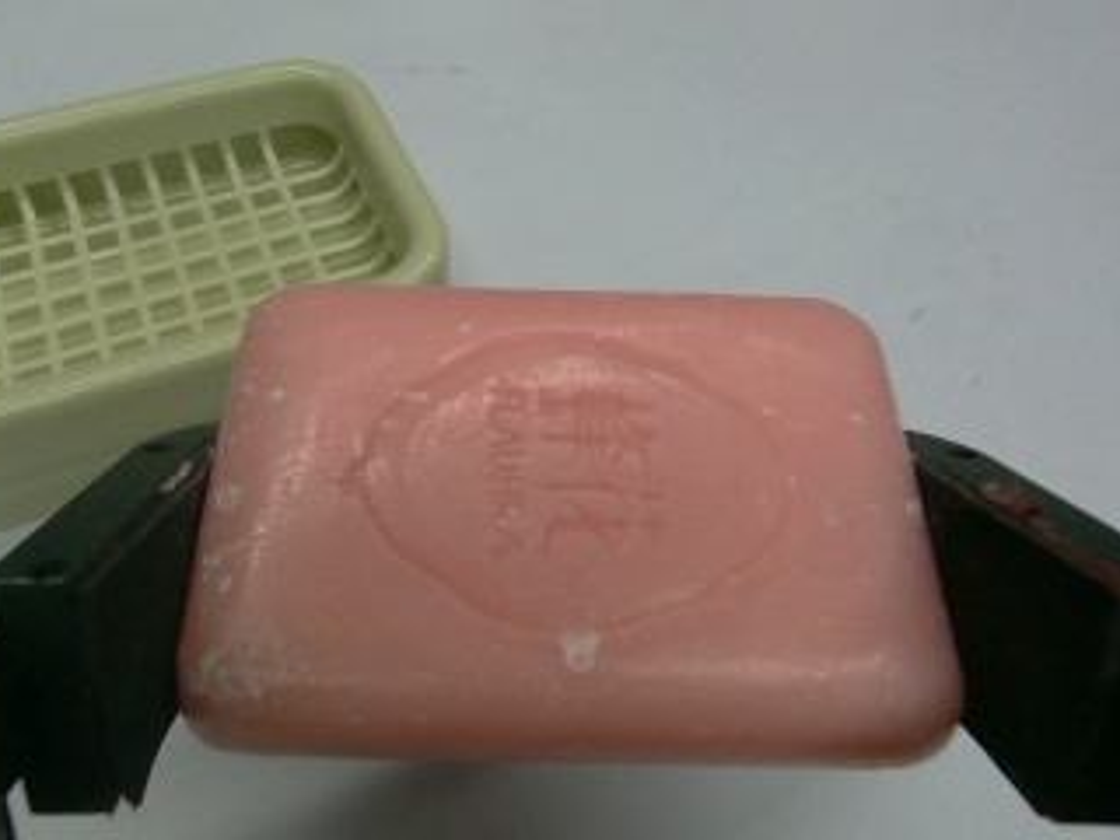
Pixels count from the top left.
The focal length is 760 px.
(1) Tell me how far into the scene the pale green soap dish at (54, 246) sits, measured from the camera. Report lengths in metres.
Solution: Looks like 0.176 metres.
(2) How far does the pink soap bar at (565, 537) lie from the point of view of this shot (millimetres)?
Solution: It's 74 millimetres away.
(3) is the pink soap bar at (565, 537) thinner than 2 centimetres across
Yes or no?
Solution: no
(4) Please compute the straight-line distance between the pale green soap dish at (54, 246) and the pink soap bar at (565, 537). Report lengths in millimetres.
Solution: About 156 millimetres apart.
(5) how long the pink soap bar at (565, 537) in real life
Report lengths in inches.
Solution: Around 2.9 inches long.
